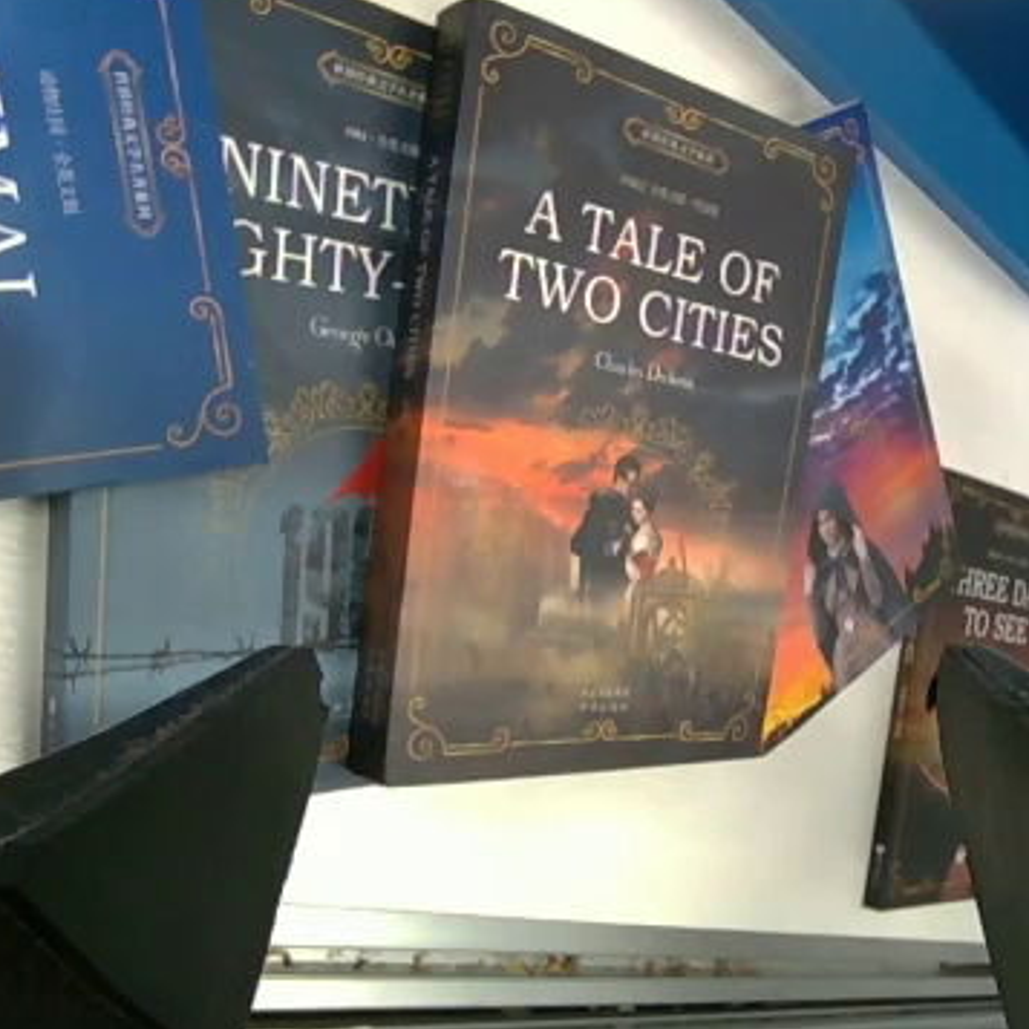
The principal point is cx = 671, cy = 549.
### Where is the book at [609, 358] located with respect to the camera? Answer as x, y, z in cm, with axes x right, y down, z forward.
-1.8, -5.5, 32.5

